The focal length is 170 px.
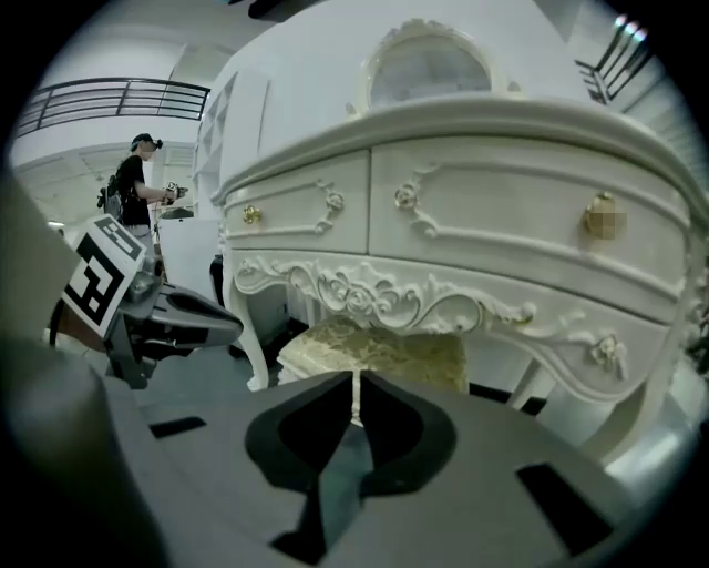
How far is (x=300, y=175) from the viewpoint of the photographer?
0.643 feet

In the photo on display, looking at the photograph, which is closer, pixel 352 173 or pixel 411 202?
pixel 411 202

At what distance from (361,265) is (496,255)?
130mm

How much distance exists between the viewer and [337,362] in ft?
0.872

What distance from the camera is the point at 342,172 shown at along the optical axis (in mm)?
169

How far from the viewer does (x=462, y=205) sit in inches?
4.62

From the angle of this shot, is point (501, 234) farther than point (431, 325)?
No

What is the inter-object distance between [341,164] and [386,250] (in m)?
0.113

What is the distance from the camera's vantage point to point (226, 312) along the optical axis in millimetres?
169

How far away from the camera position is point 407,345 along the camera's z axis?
0.311 meters

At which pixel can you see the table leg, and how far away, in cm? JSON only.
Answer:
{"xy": [253, 332], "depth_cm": 51.0}

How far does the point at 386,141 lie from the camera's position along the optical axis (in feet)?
0.440

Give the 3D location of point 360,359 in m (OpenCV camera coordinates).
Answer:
(0.006, 0.125, 0.272)

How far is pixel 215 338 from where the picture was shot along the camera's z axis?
0.144 metres

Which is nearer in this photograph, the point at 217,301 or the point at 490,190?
the point at 490,190

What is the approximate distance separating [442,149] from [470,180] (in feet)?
0.121

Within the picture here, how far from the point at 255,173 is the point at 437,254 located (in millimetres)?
292

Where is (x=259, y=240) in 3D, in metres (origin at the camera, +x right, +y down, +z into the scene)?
(-0.169, -0.081, 0.263)
